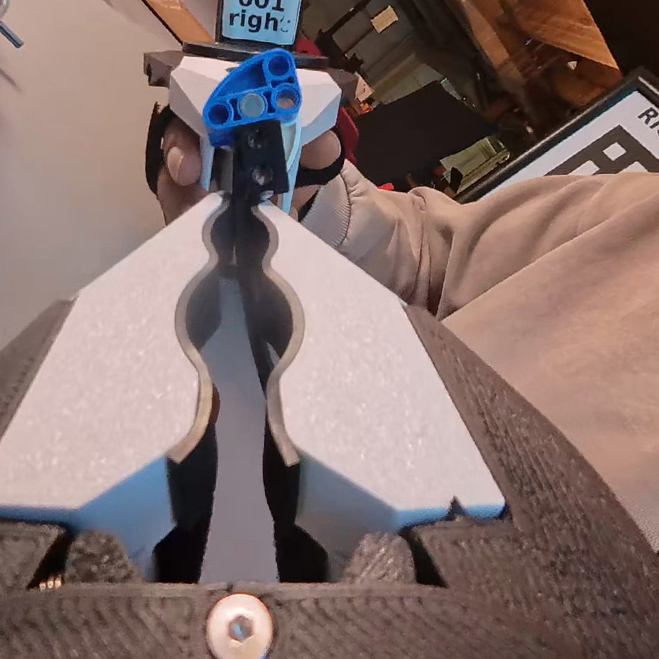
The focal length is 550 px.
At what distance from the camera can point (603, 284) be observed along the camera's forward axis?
1.241ft

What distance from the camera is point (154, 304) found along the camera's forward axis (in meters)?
0.092

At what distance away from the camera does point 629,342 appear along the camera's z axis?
13.40 inches

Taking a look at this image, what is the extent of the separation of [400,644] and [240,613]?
1.5cm

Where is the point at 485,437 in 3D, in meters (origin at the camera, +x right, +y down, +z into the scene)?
(0.019, 0.013, 0.080)

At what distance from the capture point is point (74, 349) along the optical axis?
8.2 centimetres

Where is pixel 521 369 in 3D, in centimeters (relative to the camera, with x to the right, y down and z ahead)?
(10.8, 1.8, 36.0)

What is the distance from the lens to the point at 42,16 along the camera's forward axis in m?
0.323

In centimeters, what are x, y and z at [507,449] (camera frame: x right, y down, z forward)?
(2.2, 1.4, 7.9)

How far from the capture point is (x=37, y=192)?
22.0 centimetres

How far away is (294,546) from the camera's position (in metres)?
0.234

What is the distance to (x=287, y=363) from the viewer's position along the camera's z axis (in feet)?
0.282

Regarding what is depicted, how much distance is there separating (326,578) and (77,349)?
0.161m

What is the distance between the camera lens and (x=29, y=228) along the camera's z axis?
0.670 ft
